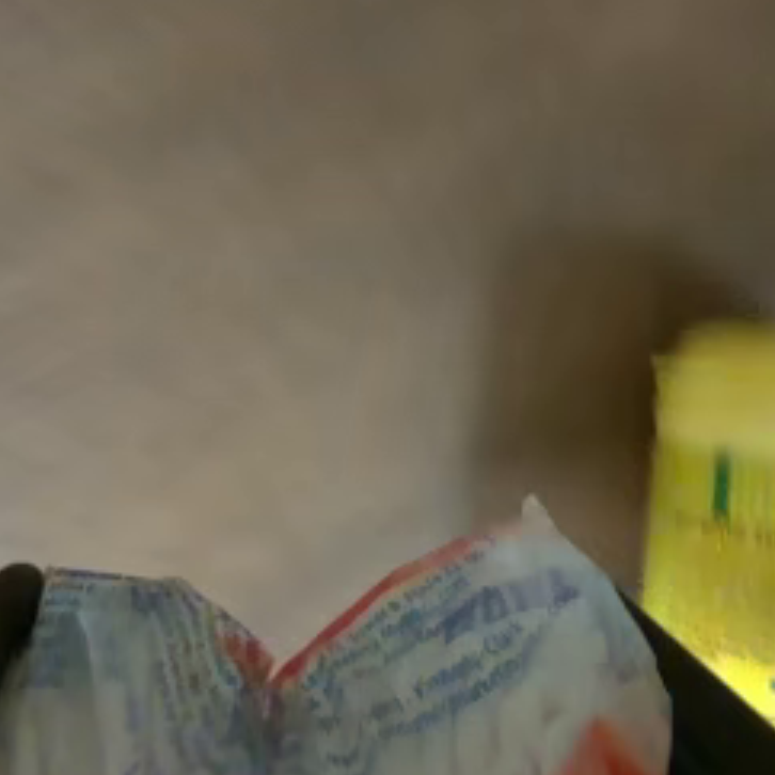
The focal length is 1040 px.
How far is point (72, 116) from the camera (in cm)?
20.4
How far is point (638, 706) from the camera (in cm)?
6.8
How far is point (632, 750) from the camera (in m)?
0.069
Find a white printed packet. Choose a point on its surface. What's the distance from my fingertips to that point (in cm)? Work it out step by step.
Where the fingertips would meet: pixel (305, 618), depth ≈ 9.5 cm
White printed packet: pixel (469, 702), depth ≈ 7.2 cm
Forward = object depth - fingertip depth = 7.2 - 9.5 = -2.3 cm
Right of the fingertips ≈ 1.1 cm
Down from the fingertips ≈ -0.3 cm
Total distance = √(forward² + right² + down²) = √((-2.3)² + 1.1² + (-0.3)²) = 2.6 cm
